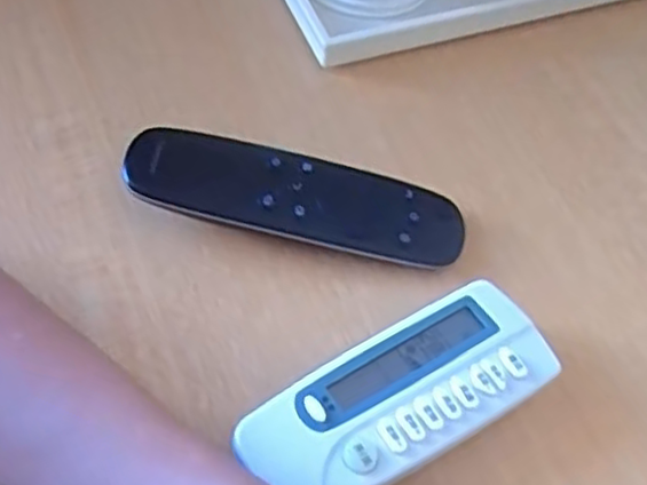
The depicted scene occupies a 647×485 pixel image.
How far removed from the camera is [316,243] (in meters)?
0.31

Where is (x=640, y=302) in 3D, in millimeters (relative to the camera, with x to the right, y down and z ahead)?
(125, 24, 325)

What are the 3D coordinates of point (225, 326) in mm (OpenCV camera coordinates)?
(-38, 33, 300)

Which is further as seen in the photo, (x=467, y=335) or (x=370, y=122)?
(x=370, y=122)

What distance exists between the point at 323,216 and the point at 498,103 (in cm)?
12.2

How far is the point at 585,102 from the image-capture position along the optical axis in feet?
1.27

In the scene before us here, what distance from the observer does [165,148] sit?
31.4 cm

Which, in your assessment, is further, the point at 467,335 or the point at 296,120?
the point at 296,120

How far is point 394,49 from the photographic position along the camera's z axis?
1.267ft

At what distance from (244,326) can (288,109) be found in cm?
12.0

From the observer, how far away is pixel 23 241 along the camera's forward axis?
31.1 cm

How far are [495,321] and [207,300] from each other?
109mm

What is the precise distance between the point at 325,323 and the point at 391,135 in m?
0.10

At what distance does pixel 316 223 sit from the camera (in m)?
0.31

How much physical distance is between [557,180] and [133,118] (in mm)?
191

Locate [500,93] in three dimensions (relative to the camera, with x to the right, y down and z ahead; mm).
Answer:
(84, -71, 387)

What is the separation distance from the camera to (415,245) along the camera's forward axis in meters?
0.32

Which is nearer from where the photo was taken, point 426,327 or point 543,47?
point 426,327

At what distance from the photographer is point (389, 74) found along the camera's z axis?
384mm

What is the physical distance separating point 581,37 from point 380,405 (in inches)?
9.67

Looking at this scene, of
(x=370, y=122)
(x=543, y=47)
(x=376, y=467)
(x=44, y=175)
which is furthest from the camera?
(x=543, y=47)

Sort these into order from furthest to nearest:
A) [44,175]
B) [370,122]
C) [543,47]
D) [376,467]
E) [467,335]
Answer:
[543,47], [370,122], [44,175], [467,335], [376,467]

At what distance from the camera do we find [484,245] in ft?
1.08
